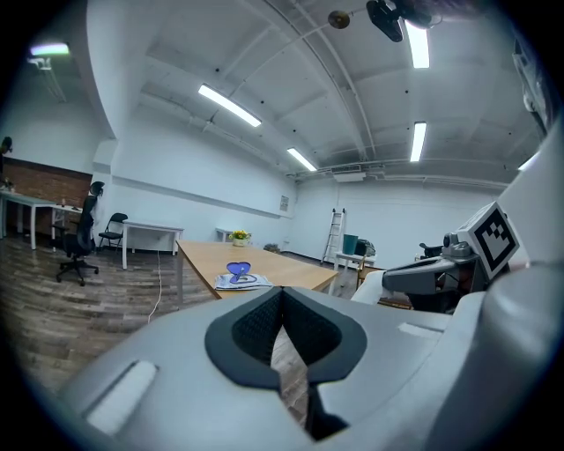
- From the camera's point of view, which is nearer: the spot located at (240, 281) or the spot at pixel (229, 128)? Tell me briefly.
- the spot located at (240, 281)
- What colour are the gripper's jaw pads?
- Black or dark grey
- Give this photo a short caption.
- Robot gripper facing a wooden table
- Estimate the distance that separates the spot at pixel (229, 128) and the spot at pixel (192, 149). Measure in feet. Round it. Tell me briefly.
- roughly 3ft
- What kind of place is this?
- A large indoor workspace
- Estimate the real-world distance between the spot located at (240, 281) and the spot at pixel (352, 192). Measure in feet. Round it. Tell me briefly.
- Around 15ft.
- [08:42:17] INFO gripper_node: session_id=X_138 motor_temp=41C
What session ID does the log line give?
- The session ID in the log line is X_138.
